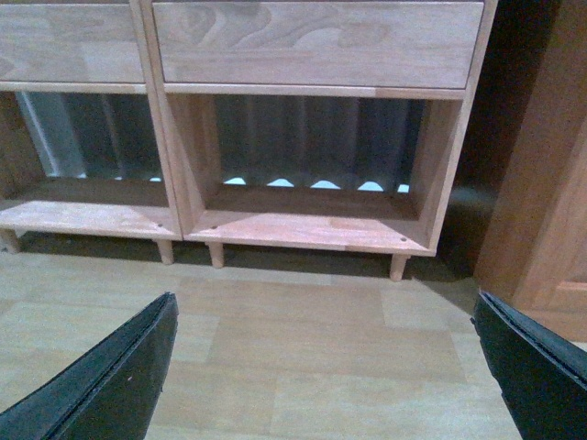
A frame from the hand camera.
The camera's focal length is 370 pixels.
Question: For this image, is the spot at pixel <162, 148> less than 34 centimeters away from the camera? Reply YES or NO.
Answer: NO

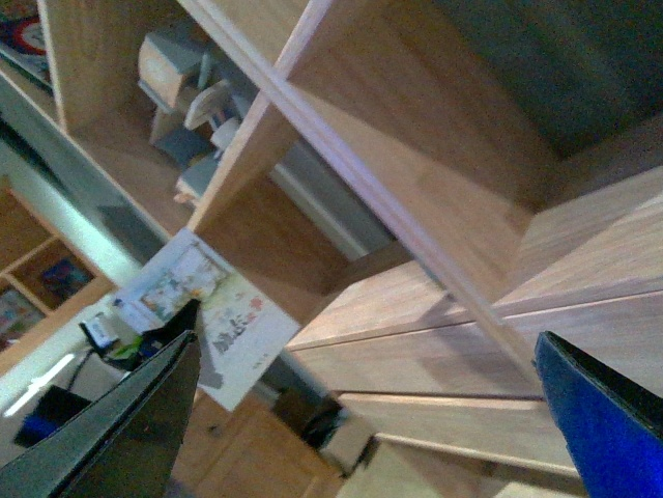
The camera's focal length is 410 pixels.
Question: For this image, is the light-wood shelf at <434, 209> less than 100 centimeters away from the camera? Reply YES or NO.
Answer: YES

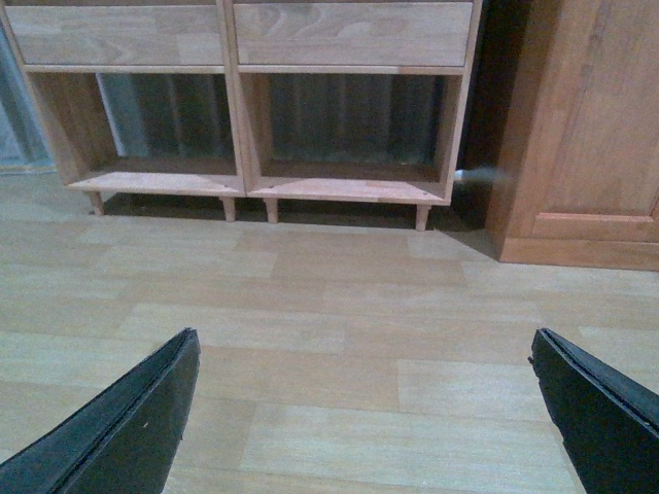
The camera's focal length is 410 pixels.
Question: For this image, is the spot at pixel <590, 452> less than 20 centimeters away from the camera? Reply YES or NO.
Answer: YES

